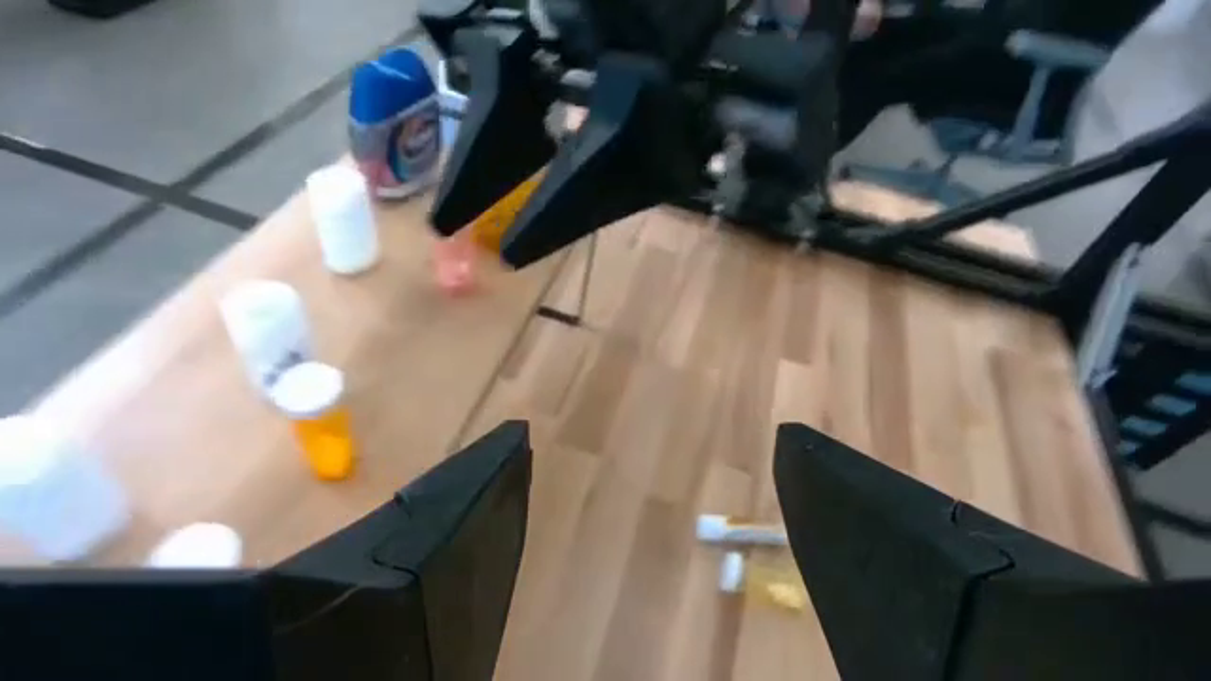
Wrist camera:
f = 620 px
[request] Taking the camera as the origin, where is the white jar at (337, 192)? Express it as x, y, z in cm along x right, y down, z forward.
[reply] (-15.8, -9.0, 35.6)
